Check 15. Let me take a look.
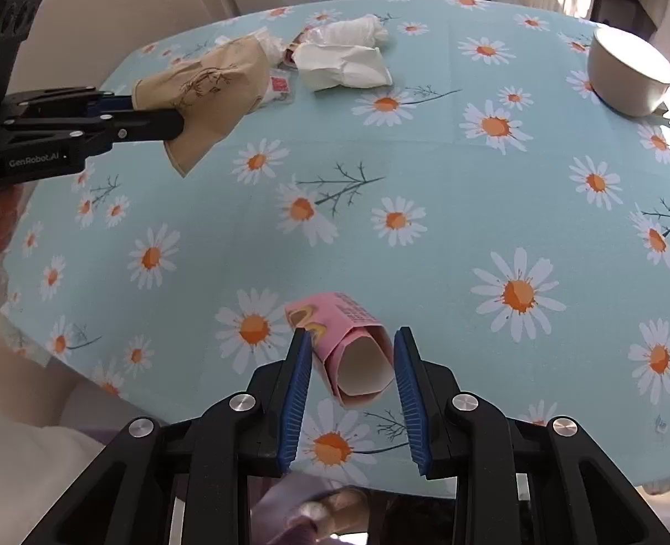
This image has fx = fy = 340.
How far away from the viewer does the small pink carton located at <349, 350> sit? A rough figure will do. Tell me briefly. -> 130 mm or so.
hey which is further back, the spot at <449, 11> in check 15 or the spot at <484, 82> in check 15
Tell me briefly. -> The spot at <449, 11> in check 15 is more distant.
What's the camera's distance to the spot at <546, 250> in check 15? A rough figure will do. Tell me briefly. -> The depth is 210 mm.
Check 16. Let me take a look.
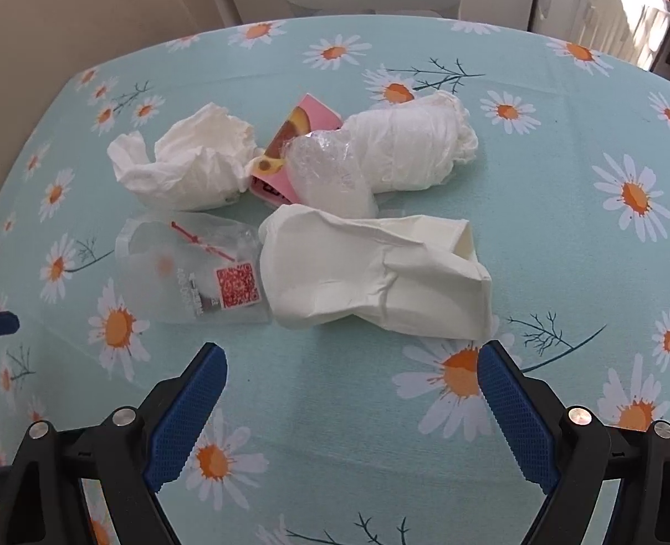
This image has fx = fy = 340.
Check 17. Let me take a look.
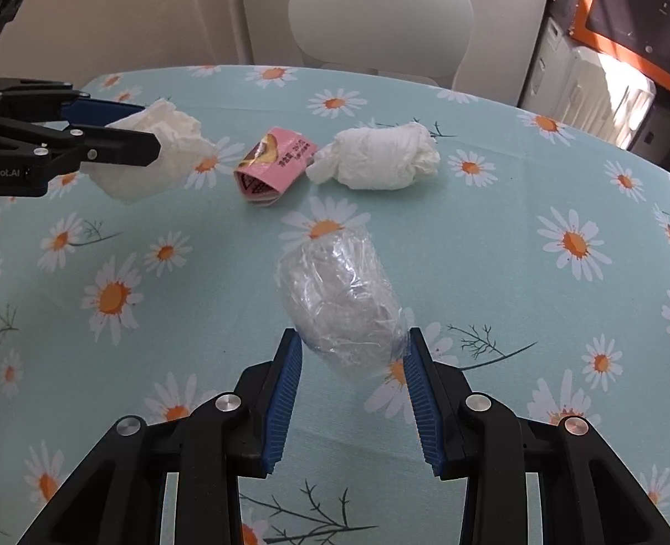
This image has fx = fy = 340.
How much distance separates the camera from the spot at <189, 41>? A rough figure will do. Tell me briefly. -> Around 611 mm.
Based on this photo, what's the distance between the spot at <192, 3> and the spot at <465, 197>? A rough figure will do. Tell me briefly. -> Just about 780 mm.
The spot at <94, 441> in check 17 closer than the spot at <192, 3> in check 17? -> Yes.
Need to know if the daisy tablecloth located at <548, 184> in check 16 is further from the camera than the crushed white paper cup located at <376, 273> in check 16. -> Yes.
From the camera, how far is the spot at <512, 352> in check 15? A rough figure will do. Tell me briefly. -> About 192 mm from the camera.
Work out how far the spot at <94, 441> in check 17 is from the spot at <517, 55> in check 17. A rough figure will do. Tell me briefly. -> Straight line: 1237 mm.
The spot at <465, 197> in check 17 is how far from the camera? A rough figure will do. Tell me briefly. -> About 233 mm.
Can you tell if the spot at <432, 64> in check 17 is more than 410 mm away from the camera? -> Yes.
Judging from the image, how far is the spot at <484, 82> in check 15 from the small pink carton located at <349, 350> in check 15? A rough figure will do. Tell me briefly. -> Estimated: 307 mm.
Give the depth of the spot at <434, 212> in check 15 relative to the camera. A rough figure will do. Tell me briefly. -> I'd say 241 mm.
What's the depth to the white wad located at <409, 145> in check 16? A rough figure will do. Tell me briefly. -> The depth is 144 mm.
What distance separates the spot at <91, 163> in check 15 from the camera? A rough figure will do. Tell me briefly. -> 385 mm or so.
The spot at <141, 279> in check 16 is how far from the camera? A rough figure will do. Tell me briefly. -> Its depth is about 135 mm.
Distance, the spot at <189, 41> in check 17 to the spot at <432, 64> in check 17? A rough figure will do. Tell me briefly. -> I get 564 mm.
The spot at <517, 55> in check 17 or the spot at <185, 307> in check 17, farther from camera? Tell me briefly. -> That would be the spot at <517, 55> in check 17.
